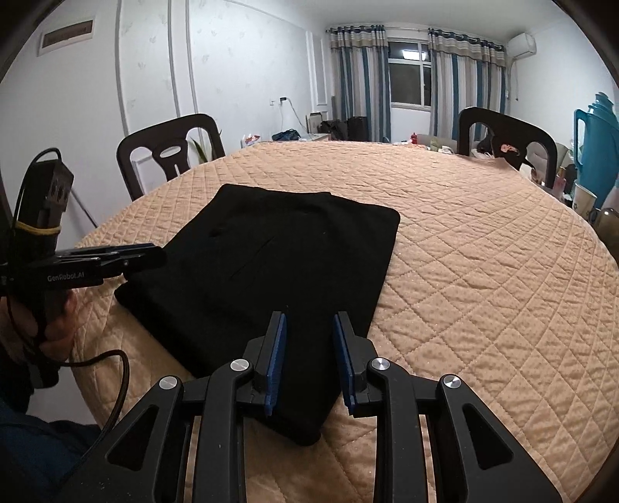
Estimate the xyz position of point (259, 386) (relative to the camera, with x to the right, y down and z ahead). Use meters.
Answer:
(-0.016, 0.042, 0.069)

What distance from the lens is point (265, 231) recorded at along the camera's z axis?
0.640ft

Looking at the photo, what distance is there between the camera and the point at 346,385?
0.072 metres

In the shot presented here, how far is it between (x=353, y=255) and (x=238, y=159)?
548 mm

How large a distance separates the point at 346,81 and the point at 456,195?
4.400 m

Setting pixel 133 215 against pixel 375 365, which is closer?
pixel 375 365

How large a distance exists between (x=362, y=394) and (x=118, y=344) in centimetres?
17.7

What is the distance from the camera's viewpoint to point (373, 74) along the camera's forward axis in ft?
10.229

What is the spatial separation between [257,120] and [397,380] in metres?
2.606

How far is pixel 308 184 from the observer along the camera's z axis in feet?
1.183

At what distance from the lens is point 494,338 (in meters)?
0.118

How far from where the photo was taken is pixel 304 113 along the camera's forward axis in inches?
117.40

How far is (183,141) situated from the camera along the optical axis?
2.231 ft

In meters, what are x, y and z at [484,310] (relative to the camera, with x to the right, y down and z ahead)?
(0.131, 0.039, 0.137)

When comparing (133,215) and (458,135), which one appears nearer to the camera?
(133,215)

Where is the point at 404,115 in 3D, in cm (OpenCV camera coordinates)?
(171.0, -251.7, 338.6)

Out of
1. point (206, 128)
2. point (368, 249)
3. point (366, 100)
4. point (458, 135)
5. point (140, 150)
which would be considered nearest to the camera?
point (368, 249)

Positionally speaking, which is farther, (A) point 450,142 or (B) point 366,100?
(B) point 366,100

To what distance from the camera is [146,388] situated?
0.349 feet

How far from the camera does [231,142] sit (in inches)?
75.22

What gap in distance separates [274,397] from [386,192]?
1.018 ft

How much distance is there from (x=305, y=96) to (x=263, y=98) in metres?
1.085

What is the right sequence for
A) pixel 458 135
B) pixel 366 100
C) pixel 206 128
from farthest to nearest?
1. pixel 366 100
2. pixel 206 128
3. pixel 458 135
